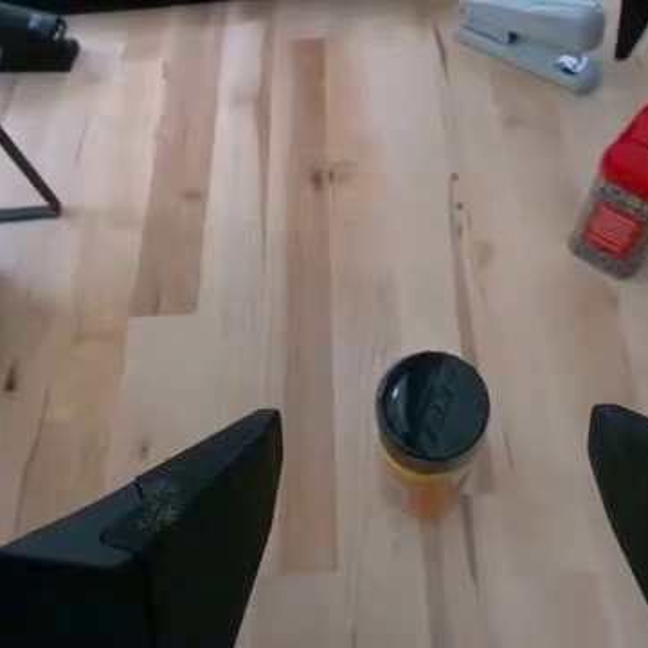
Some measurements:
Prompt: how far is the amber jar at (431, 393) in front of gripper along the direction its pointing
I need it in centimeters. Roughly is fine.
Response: 11 cm or so.

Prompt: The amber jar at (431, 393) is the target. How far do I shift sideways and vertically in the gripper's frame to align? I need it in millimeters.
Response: The in-plane displacement from the gripper axis to the amber jar at (431, 393) amounts to 11 mm to the right and 45 mm down.

